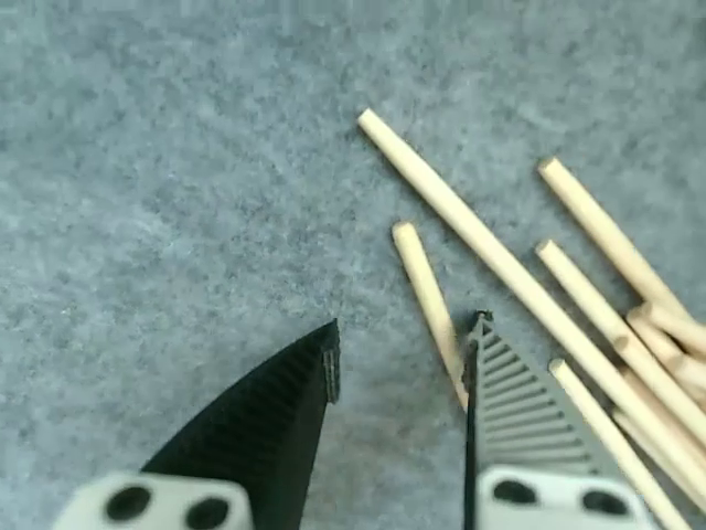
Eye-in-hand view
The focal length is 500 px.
In this image, the depth of pixel (x=248, y=75) is roughly 104 millimeters.
Looking at pixel (x=335, y=476) and pixel (x=671, y=52), the camera sits closer to pixel (x=671, y=52).
Measured in 3D, the distance from pixel (x=416, y=80) to pixel (x=248, y=75) is 35 millimeters.
Pixel (x=416, y=80) is at a depth of 104 millimeters.
The distance from the camera to pixel (x=469, y=257) is 119 millimeters.
The camera sees pixel (x=527, y=204) at a depth of 113 millimeters.
A string stretched from pixel (x=527, y=204) to pixel (x=671, y=52) would measure 40 millimeters.
